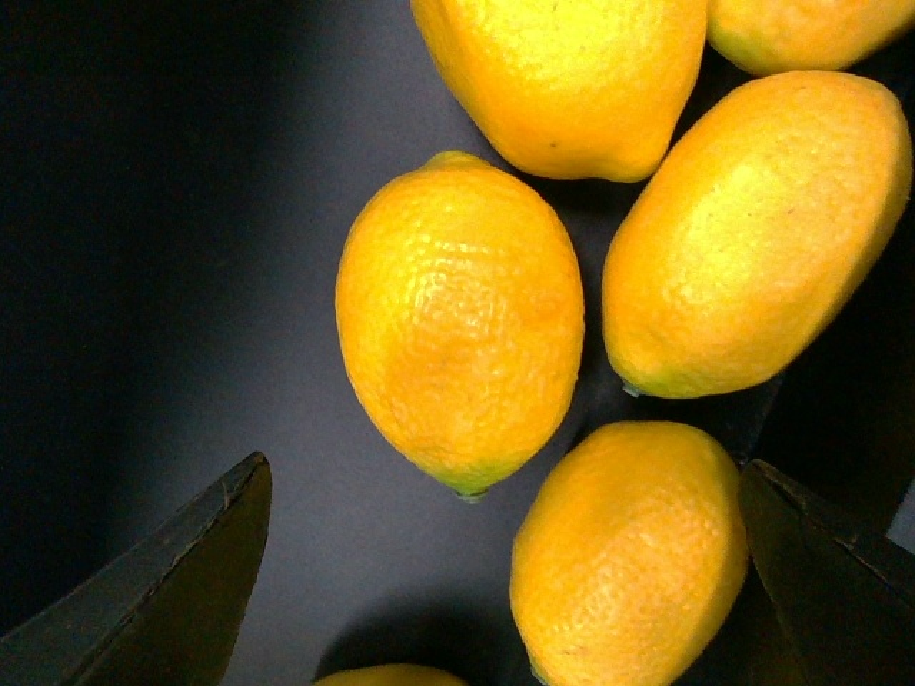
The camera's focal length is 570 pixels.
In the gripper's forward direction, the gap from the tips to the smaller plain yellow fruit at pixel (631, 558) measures 1.3 cm.
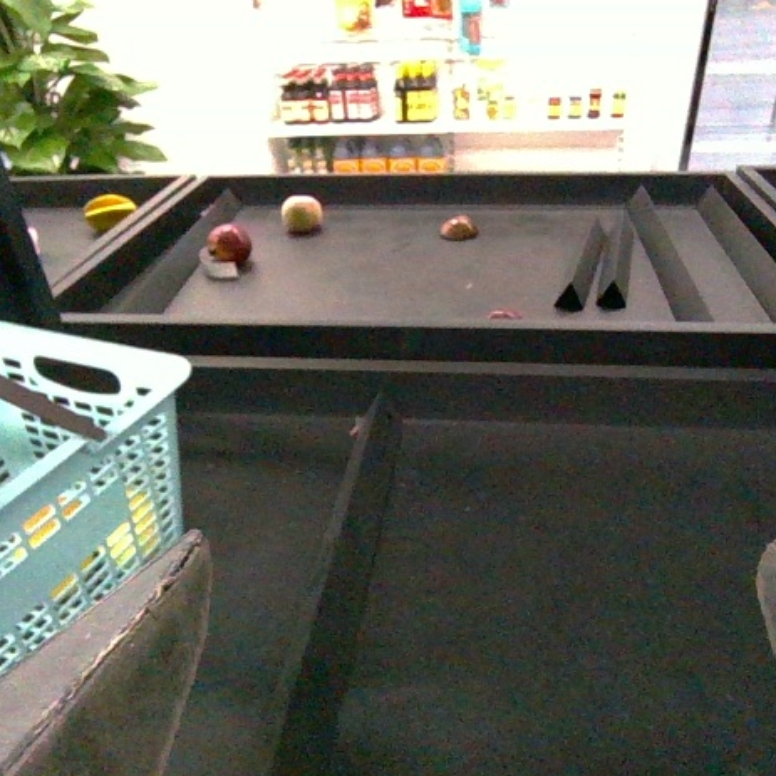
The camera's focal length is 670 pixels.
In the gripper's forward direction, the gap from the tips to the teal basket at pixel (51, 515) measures 24.6 cm.
